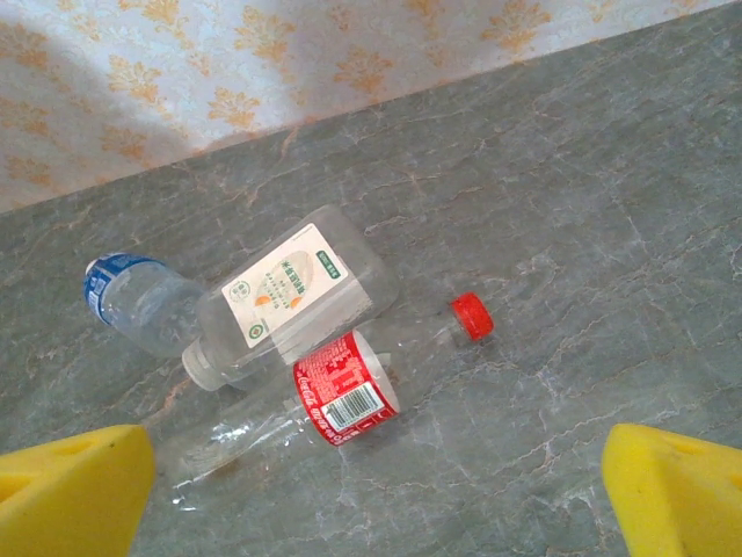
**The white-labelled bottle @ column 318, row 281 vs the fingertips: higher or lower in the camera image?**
higher

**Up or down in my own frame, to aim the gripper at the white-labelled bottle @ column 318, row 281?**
down

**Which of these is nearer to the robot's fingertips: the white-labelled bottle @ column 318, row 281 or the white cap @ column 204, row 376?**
white-labelled bottle

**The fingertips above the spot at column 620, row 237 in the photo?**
no

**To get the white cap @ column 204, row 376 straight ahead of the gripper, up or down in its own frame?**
down

